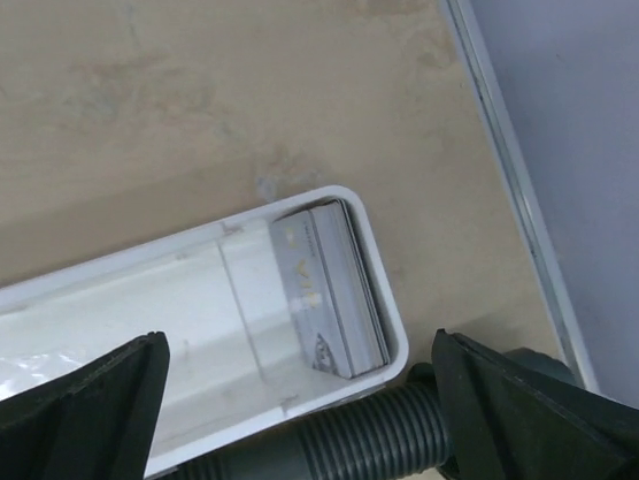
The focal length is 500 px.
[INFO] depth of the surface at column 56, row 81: 268 millimeters
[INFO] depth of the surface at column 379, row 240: 312 millimeters
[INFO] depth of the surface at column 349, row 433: 259 millimeters
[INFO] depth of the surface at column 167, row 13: 286 millimeters
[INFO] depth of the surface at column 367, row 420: 264 millimeters
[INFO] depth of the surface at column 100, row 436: 99 millimeters
